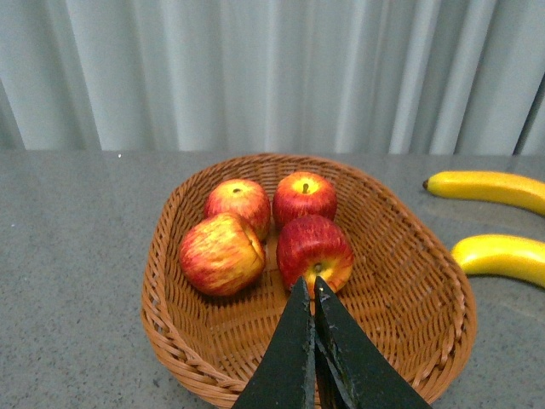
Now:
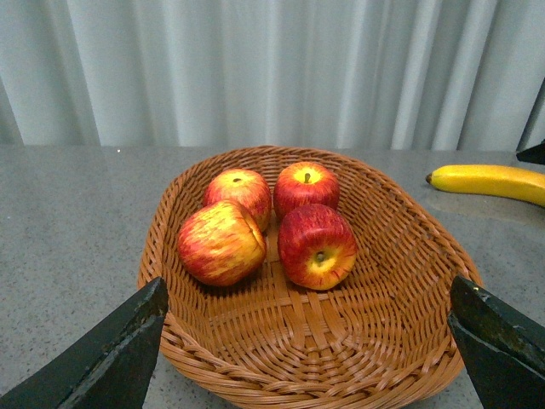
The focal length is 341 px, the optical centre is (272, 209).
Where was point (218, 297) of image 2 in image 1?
[219, 307]
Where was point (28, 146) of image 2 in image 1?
[30, 152]
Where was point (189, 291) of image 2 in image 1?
[191, 302]
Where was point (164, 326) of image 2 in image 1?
[168, 340]
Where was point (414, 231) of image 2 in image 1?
[409, 241]
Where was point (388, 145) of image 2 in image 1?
[386, 148]
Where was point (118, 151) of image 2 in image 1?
[119, 156]
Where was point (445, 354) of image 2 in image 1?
[436, 367]
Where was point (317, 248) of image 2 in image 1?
[314, 259]
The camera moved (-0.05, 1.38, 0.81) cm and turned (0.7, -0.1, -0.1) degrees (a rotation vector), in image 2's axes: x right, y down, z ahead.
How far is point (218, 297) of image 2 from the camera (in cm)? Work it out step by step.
Match in image 1: (219, 307)
Lens distortion: small
Without the rotation = (219, 307) rotated by (-0.7, 0.1, 0.1) degrees = (219, 311)
Shift in y = 311 - 297 = 14 px
Pixels from centre = 311 - 209 = 102 px
Depth = (focal length * move down - pixels from centre * move ahead) / shift = (341 * 1.38 - 102 * 0.81) / 14 = (470.58 - 82.62) / 14 = 387.96 / 14 = 27.7 cm
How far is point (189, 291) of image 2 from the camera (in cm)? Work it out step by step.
Match in image 1: (191, 302)
Lens distortion: small
Without the rotation = (191, 302) rotated by (-0.7, 0.1, 0.1) degrees = (191, 306)
Shift in y = 306 - 291 = 15 px
Pixels from centre = 306 - 209 = 97 px
Depth = (focal length * move down - pixels from centre * move ahead) / shift = (341 * 1.38 - 97 * 0.81) / 15 = (470.58 - 78.57) / 15 = 392.01 / 15 = 26.1 cm
